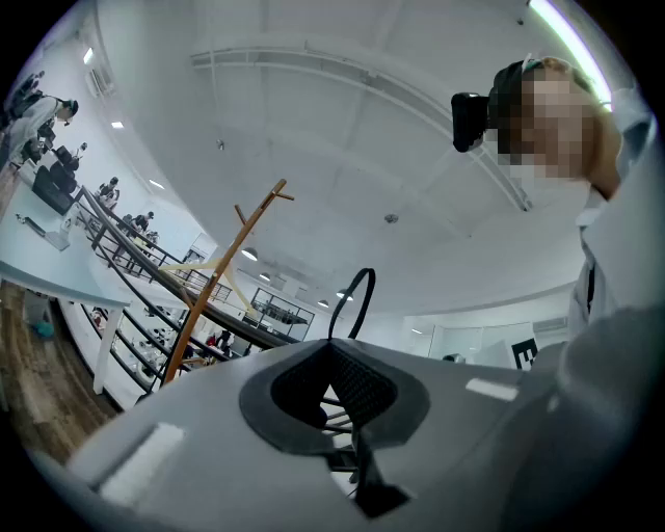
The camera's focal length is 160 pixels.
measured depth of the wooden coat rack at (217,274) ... 0.5 m
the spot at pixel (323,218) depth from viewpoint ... 3.6 m
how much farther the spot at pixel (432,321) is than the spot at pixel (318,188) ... 0.7 m
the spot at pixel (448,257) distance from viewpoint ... 2.8 m
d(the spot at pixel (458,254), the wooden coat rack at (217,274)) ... 3.7 m
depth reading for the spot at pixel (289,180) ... 3.0 m
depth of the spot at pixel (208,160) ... 2.4 m
